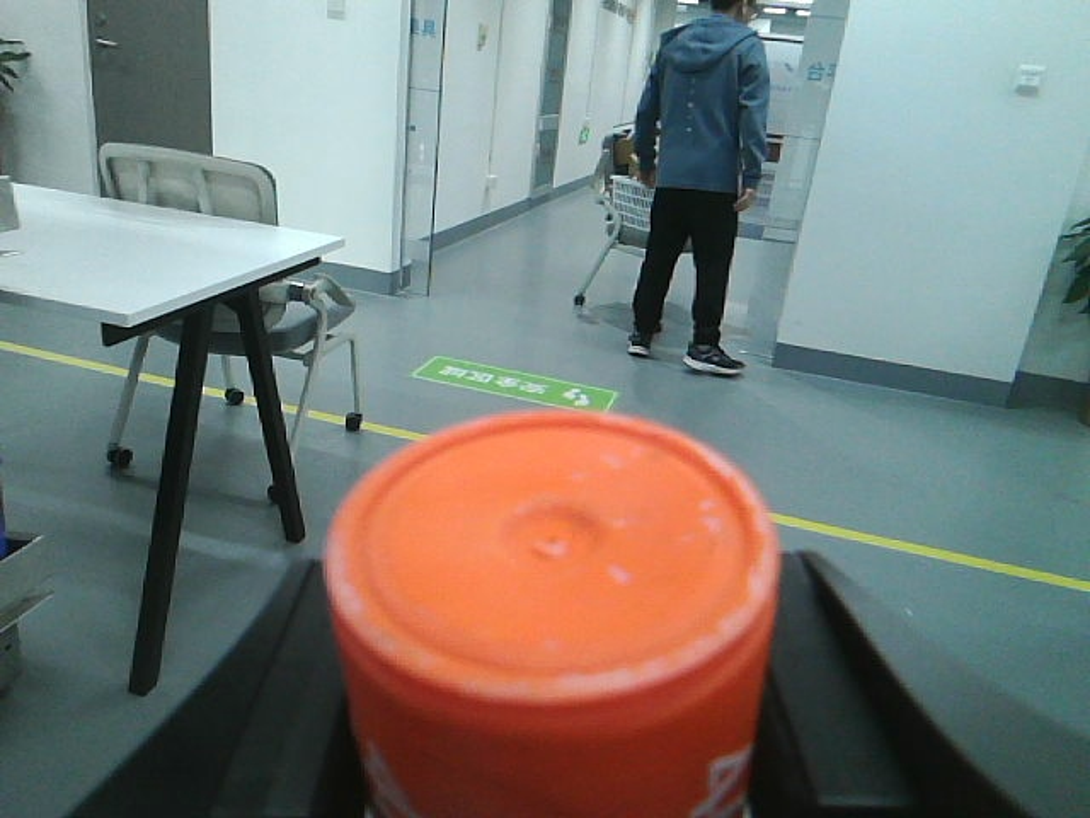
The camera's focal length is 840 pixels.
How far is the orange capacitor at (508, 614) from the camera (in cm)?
7.6
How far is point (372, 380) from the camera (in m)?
3.062
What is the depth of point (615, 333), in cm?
396.4
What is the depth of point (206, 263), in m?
1.520
